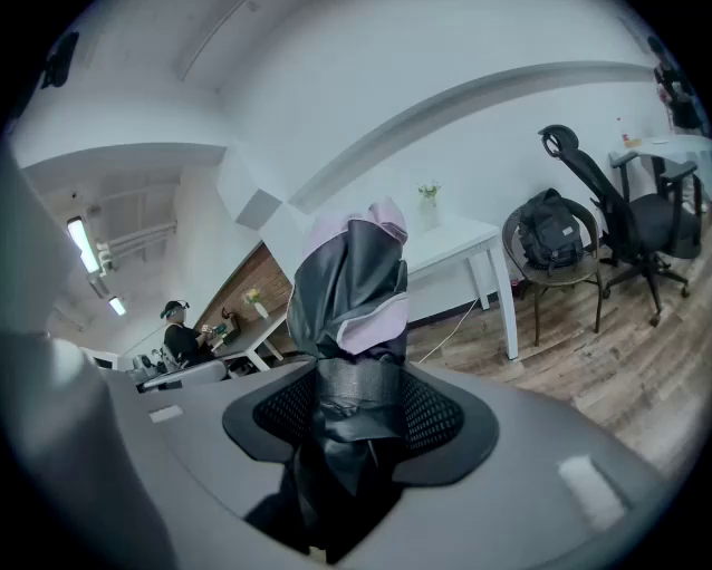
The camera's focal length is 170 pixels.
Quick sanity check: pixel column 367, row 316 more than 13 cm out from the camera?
No
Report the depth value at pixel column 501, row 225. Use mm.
879 mm
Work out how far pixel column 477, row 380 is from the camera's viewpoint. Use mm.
69 mm
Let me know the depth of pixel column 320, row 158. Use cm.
93.3 cm
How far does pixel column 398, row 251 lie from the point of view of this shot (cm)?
11.3 cm
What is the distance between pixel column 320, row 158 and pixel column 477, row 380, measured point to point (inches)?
49.7 in
